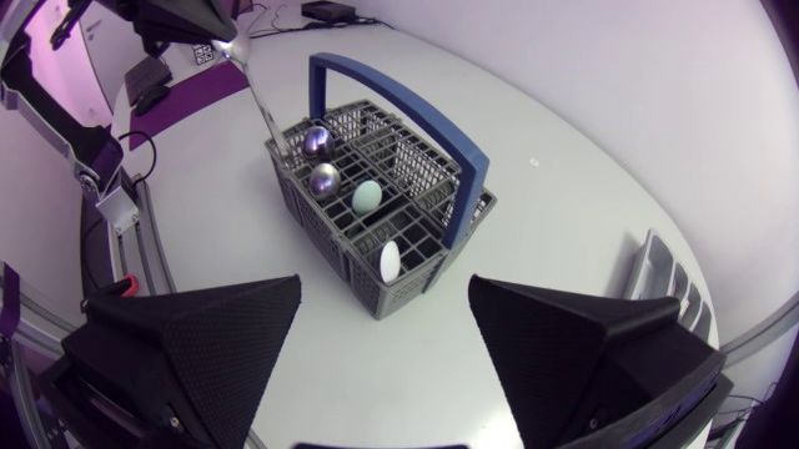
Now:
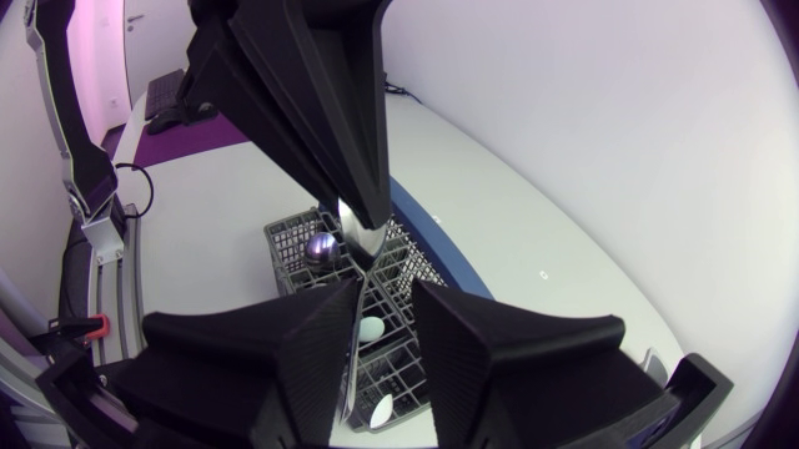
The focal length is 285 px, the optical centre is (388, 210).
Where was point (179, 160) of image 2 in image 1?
[172, 125]
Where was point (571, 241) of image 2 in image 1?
[556, 133]
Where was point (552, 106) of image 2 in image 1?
[518, 11]
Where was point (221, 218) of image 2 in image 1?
[222, 160]
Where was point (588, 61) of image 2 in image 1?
out of view
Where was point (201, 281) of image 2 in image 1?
[214, 216]
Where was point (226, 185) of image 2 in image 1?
[221, 132]
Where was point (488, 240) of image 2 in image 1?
[474, 134]
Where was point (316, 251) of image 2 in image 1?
[313, 148]
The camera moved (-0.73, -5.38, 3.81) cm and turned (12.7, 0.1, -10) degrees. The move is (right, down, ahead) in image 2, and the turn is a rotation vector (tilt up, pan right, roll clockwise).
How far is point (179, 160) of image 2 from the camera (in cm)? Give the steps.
Match in image 1: (172, 125)
Lens distortion: too large to triangulate
Depth by eye: about 49.0 cm
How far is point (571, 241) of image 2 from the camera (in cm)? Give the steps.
Match in image 1: (556, 133)
Lens distortion: too large to triangulate
Depth by eye: about 56.4 cm
